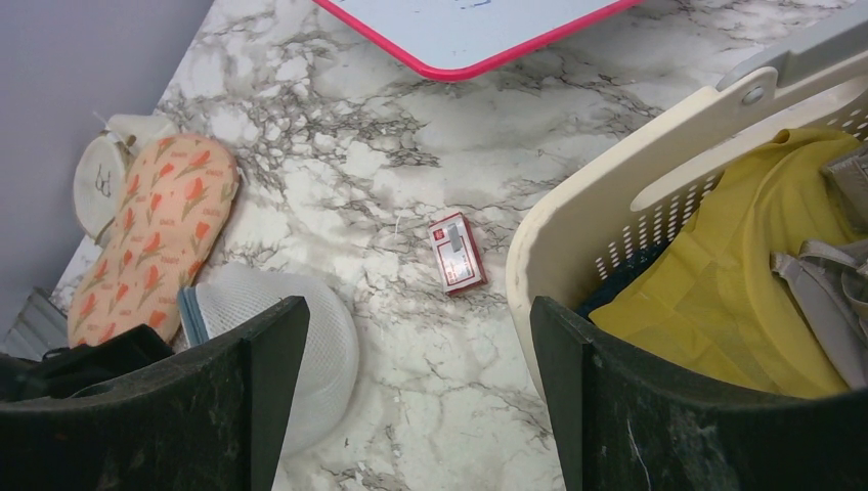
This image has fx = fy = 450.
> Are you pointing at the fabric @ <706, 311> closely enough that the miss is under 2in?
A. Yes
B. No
B.
